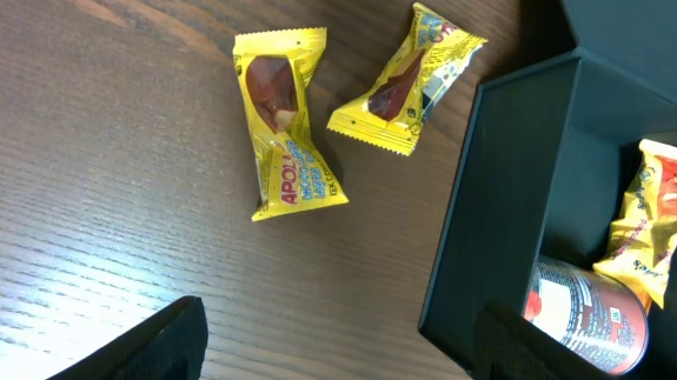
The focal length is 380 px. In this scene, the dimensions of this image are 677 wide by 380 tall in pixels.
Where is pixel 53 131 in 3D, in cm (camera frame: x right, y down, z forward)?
(-14.9, -3.1, 19.8)

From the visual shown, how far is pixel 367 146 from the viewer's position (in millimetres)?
251

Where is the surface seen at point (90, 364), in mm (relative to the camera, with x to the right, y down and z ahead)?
(-40, 28, 61)

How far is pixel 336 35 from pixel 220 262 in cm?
15.8

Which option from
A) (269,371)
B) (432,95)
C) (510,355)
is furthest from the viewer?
(432,95)

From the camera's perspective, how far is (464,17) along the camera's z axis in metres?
0.272

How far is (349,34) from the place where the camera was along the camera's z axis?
0.246 m

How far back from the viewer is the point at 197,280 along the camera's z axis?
0.221m

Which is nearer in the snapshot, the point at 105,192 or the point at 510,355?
the point at 510,355

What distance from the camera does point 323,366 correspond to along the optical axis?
0.245 metres

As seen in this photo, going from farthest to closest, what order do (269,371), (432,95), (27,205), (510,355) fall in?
1. (432,95)
2. (269,371)
3. (27,205)
4. (510,355)

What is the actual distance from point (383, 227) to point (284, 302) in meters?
0.080

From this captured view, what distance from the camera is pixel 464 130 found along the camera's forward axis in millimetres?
273

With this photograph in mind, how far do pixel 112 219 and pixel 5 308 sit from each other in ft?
0.216

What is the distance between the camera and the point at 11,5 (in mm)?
191

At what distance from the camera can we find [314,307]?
0.243 meters

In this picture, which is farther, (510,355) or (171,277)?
(171,277)

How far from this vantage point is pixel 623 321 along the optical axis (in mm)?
228

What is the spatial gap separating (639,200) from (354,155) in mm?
227

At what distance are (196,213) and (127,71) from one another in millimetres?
87

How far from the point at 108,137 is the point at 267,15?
11.5 cm

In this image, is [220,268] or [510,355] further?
[220,268]

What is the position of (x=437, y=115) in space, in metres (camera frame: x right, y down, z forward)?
(0.069, -0.052, 0.266)
